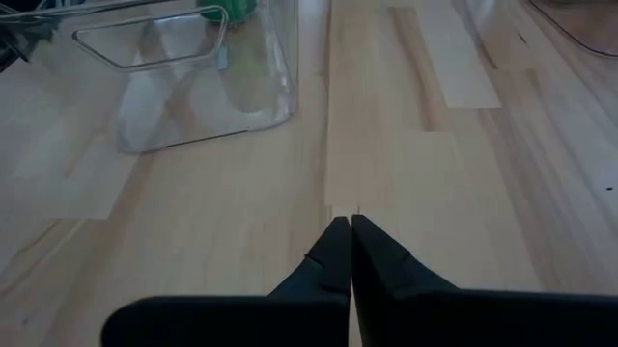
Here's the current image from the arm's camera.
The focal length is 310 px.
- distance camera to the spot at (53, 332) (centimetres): 15.7
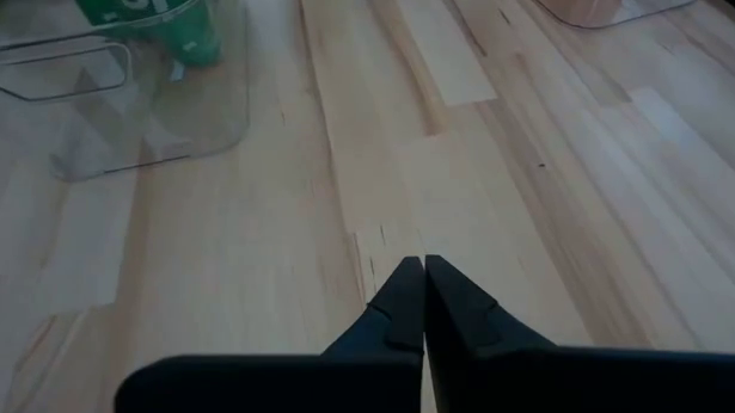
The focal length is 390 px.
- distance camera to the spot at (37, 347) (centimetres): 21.2
